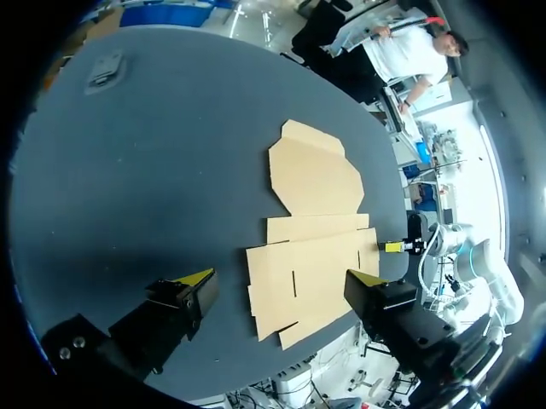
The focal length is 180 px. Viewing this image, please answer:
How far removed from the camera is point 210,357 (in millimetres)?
169

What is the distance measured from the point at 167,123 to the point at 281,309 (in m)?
0.31

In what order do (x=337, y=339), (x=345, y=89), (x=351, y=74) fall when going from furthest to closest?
(x=337, y=339)
(x=345, y=89)
(x=351, y=74)

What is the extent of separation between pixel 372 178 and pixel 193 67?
0.53 meters

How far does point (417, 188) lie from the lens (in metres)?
3.14

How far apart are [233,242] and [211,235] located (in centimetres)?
3.0

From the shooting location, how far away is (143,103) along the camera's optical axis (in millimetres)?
163

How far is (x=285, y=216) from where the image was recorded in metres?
0.28

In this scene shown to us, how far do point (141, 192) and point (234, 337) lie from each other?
22.3cm

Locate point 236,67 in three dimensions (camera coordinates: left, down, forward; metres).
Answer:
(0.086, -0.280, 0.261)

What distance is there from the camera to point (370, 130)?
55.5 centimetres

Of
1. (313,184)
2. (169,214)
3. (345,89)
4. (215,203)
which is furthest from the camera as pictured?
(345,89)

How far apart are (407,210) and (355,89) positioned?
38.55 inches

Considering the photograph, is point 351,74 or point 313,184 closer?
point 313,184

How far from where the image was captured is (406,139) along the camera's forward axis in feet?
3.70

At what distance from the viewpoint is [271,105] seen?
0.29 meters

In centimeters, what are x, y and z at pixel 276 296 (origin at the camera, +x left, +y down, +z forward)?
(0.6, 12.6, 24.4)

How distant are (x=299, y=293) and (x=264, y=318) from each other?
0.07m

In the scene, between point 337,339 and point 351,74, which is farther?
point 337,339

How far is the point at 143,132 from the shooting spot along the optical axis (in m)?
0.17

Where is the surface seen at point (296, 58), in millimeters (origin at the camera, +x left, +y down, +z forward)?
(-175, -1701, 1462)

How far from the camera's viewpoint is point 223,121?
236 millimetres
